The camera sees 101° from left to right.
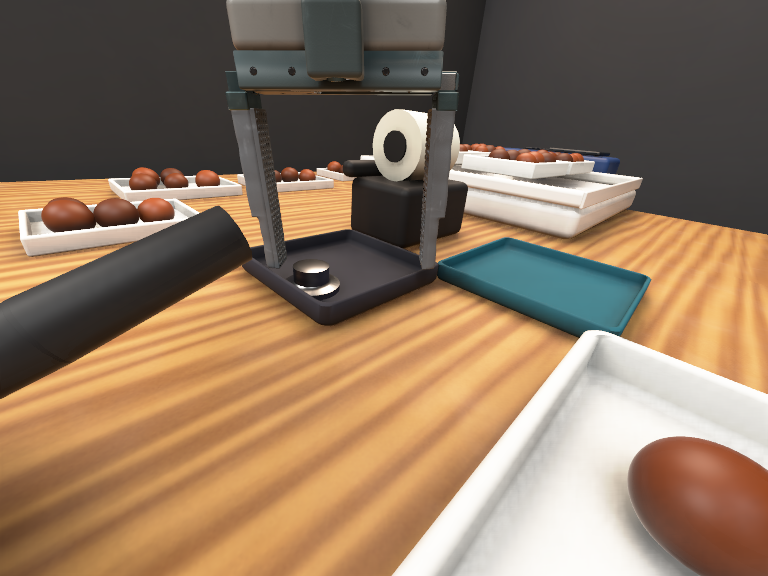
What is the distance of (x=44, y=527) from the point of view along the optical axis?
11.0 cm

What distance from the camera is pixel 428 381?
190 millimetres

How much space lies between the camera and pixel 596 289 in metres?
0.321

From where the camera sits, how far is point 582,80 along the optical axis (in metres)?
1.259

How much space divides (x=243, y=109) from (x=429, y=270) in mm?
191

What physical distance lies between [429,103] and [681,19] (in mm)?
852

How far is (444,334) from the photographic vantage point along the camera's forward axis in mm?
235

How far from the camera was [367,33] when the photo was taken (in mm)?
189

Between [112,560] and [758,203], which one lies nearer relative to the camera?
[112,560]

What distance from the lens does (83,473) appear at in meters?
0.128

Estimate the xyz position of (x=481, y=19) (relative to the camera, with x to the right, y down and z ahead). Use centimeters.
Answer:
(44.1, -121.4, 144.2)

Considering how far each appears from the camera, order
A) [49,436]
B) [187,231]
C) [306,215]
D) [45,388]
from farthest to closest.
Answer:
1. [306,215]
2. [45,388]
3. [49,436]
4. [187,231]

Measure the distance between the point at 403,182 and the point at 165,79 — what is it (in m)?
0.738

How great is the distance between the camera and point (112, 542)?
0.108 metres

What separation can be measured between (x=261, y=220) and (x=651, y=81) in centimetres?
151.7

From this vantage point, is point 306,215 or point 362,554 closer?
point 362,554

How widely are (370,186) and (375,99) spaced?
0.984 m

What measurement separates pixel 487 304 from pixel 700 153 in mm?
1362

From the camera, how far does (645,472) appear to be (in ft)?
0.362

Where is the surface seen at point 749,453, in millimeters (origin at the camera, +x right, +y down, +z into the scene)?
(172, 78, 150)

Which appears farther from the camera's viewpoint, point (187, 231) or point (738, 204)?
point (738, 204)

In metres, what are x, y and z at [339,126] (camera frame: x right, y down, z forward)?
(-0.157, -0.569, 1.123)

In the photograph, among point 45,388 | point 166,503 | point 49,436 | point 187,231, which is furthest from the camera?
point 45,388
